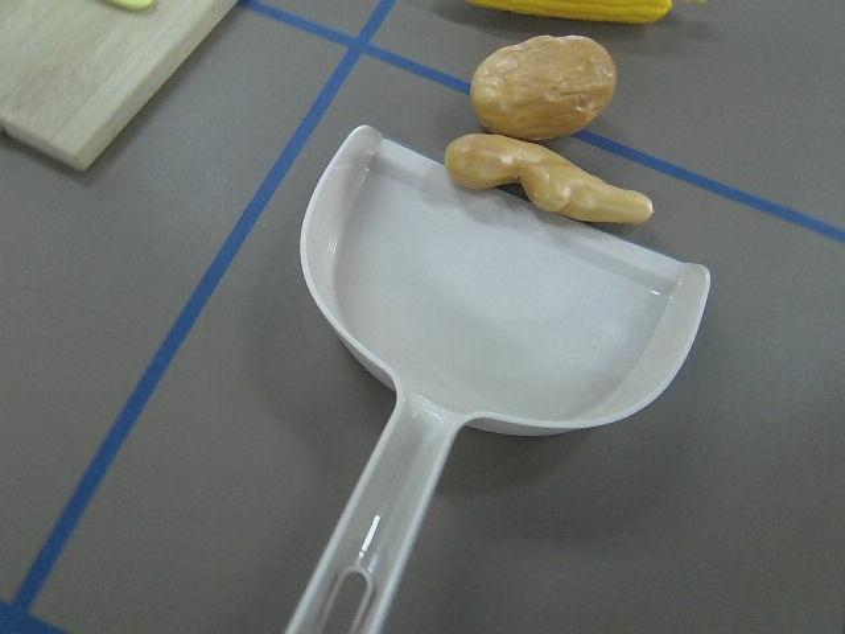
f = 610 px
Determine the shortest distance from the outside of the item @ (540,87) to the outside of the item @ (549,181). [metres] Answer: 0.012 m
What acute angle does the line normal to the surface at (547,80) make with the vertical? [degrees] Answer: 20 degrees
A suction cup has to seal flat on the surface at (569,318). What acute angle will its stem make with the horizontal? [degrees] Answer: 90 degrees
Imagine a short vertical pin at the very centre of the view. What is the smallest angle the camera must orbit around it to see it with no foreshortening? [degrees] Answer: 68 degrees
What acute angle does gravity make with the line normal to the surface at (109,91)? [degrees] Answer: 1 degree
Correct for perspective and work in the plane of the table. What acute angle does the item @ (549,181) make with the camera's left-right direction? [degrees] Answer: 19 degrees
